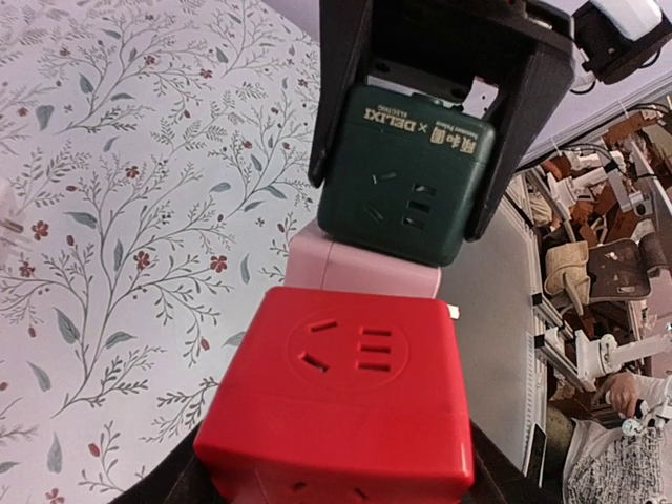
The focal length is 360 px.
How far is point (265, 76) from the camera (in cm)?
46.3
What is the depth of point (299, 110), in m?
0.479
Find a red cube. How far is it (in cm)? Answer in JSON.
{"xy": [339, 406], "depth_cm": 7.2}
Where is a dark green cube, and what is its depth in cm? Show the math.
Location: (410, 160)
Edge pixels: (384, 252), (426, 99)
Apparent size = √((426 − 384)² + (252 − 99)²) = 159 px
True size ≈ 5.7 cm
Depth = focal length × true size / apparent size = 360 × 5.7 / 159 = 12.9 cm
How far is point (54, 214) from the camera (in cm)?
24.0
